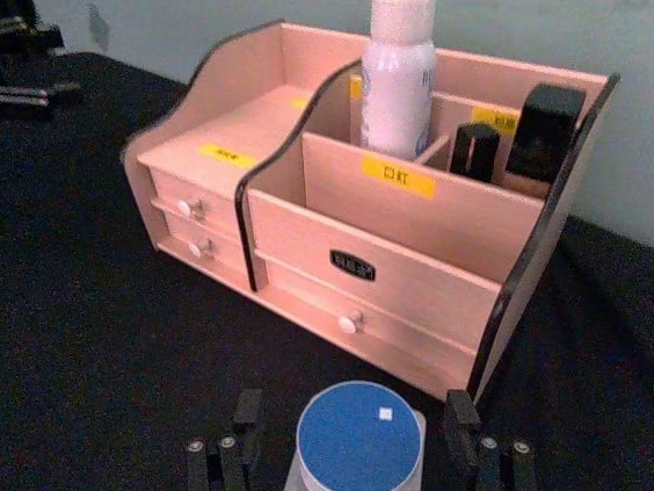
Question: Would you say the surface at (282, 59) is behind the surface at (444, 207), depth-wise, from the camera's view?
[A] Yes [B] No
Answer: [A]

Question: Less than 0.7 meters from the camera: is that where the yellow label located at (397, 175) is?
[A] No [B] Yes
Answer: [B]

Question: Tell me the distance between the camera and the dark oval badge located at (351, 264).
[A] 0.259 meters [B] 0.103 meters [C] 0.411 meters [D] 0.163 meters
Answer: [A]

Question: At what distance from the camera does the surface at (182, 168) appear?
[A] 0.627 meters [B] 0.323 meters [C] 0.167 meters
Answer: [B]

